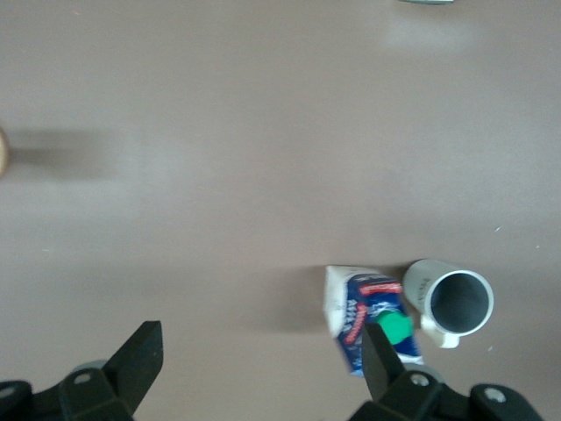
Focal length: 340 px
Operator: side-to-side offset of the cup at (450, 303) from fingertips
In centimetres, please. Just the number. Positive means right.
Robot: +25.3
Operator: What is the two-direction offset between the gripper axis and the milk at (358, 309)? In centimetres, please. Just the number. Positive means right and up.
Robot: +9.1, -5.9
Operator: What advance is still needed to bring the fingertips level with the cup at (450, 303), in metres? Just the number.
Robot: 0.321
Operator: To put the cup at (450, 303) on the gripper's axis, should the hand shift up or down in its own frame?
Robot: down
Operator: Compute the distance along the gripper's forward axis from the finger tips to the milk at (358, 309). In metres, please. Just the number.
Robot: 0.200
